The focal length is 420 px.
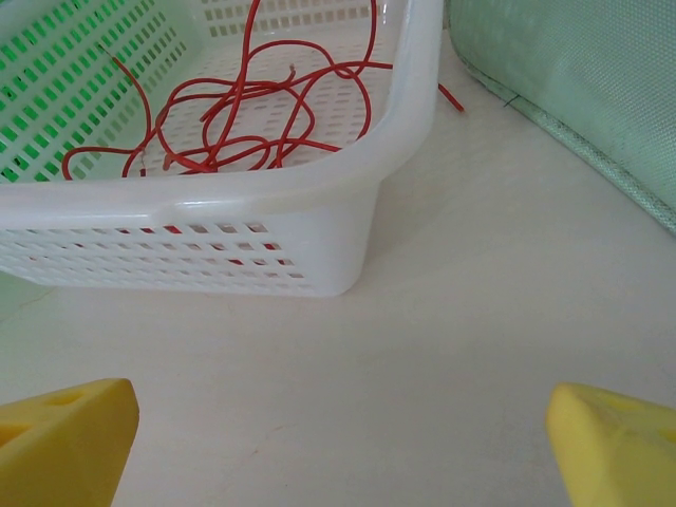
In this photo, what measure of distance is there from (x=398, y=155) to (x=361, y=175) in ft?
0.03

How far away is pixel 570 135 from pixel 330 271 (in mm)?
161

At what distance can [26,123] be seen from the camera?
0.25 metres

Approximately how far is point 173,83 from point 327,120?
163 mm

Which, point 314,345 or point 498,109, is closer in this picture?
point 314,345

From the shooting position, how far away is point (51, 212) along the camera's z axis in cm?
11.2

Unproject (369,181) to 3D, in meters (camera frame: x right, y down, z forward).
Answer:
(0.008, -0.017, 0.095)

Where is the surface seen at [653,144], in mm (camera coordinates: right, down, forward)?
(135, -46, 174)

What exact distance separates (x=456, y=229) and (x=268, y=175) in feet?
0.45

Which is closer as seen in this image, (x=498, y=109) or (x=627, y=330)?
(x=627, y=330)

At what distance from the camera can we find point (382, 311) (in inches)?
7.49

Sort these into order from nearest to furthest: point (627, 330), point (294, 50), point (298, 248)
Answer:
point (298, 248) → point (627, 330) → point (294, 50)

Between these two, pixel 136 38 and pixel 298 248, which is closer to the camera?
pixel 298 248

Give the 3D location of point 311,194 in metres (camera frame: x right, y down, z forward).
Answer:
(-0.006, -0.013, 0.096)

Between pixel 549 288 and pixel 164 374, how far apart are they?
0.18 metres

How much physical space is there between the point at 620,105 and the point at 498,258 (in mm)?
85

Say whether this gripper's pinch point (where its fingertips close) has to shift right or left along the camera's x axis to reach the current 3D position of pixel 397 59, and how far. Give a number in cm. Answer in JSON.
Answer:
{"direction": "right", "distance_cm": 1.8}

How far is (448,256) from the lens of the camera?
0.20 m

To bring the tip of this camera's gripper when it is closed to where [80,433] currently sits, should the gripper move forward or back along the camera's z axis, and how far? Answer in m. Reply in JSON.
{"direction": "back", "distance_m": 0.018}

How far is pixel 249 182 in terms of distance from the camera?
0.331ft

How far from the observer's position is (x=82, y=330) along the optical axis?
216 mm

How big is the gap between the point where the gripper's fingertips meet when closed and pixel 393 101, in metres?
0.08

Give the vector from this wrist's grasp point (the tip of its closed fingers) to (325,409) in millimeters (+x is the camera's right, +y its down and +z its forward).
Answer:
(-5, 29, 73)

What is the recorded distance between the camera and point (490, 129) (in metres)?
0.26

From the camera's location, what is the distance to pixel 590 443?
79mm

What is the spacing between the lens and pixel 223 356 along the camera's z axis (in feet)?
0.63

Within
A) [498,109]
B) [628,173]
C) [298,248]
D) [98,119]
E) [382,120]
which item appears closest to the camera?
[382,120]
